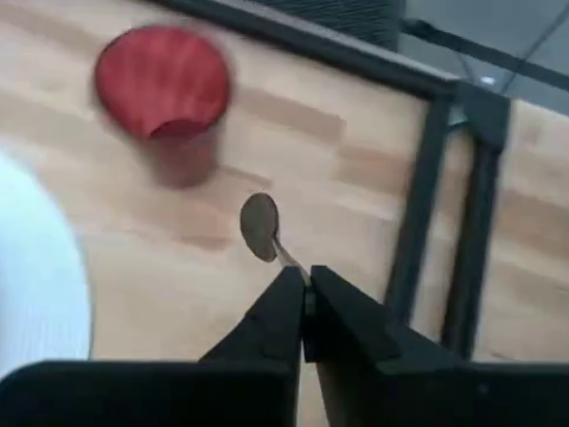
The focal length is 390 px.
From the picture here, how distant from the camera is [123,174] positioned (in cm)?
33.4

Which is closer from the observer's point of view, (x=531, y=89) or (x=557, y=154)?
(x=557, y=154)

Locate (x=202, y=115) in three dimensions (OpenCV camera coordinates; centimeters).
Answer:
(-5.4, -6.4, 24.8)

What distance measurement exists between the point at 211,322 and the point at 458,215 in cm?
24.1

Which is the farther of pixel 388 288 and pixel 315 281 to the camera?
pixel 388 288

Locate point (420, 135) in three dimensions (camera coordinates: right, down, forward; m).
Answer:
(0.135, -0.077, 0.388)

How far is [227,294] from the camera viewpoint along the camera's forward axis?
31.8cm

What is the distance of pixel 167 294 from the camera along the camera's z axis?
31.1cm

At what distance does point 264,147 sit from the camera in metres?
0.361

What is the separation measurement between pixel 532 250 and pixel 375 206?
152mm

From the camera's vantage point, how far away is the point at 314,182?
359 millimetres

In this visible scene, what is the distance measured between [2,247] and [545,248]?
0.478m

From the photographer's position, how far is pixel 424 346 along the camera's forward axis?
0.063 m

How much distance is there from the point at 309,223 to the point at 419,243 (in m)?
0.096

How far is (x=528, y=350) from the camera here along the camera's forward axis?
33.7 cm

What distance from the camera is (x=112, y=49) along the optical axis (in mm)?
243

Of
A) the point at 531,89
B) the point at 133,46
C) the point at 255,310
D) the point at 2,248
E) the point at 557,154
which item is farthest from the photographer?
the point at 531,89
